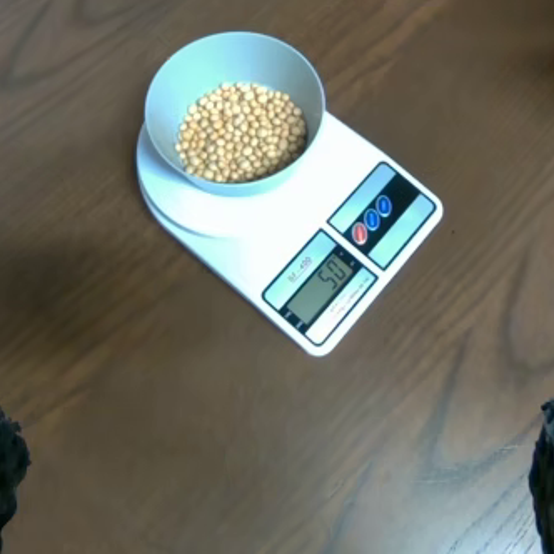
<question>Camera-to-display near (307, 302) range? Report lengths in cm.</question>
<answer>38.7 centimeters</answer>
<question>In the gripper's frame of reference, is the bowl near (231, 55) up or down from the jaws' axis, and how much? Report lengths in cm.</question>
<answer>Up 2.8 centimeters</answer>
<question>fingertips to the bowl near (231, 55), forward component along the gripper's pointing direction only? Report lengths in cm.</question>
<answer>34.7 centimeters</answer>
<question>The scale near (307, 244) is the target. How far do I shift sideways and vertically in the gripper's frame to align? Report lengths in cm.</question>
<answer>Right 2.0 centimeters; down 9.6 centimeters</answer>
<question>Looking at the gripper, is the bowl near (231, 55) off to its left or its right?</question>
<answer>Left</answer>
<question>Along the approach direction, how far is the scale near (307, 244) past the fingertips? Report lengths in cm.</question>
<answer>28.9 centimeters</answer>
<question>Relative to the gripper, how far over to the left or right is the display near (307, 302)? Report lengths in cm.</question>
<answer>Right 2.0 centimeters</answer>
